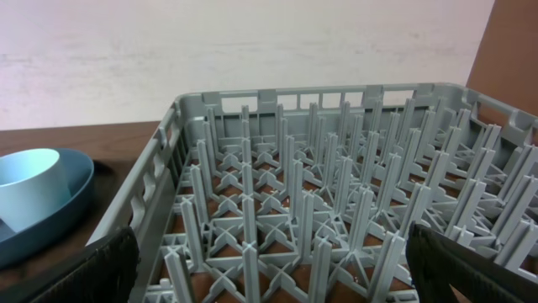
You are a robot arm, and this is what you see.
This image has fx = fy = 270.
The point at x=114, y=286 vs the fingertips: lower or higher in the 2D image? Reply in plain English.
In the 2D image, the point at x=114, y=286 appears lower than the fingertips.
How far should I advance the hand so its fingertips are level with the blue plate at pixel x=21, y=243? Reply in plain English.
Only counting the approach direction, the blue plate at pixel x=21, y=243 is forward of the fingertip plane by 13.4 centimetres.
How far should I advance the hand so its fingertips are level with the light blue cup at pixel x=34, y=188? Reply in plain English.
Only counting the approach direction, the light blue cup at pixel x=34, y=188 is forward of the fingertip plane by 16.1 centimetres.
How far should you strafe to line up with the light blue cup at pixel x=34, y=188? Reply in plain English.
Lining my fingers up with the light blue cup at pixel x=34, y=188 takes a sideways move of 23.7 centimetres to the left.
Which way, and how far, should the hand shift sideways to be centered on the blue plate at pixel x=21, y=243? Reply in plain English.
Measured left/right from the fingertips, the blue plate at pixel x=21, y=243 sits 24.6 centimetres to the left.
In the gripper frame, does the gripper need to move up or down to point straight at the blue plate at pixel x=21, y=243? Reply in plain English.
For pointing at the blue plate at pixel x=21, y=243, the required vertical shift in the end effector's frame is down.
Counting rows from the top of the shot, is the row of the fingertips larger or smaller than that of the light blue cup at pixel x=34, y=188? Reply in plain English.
The row number is larger for the fingertips.
